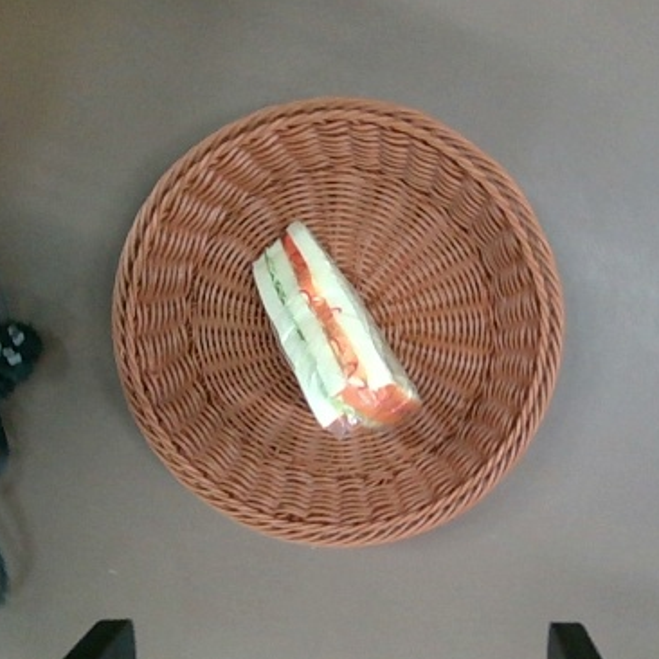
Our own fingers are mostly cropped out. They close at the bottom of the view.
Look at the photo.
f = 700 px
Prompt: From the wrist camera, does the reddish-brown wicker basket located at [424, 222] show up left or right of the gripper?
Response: right

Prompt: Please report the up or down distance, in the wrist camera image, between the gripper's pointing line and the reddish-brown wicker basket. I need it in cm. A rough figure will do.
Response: up 12 cm

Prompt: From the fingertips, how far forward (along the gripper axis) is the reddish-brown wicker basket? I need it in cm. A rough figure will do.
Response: 34 cm

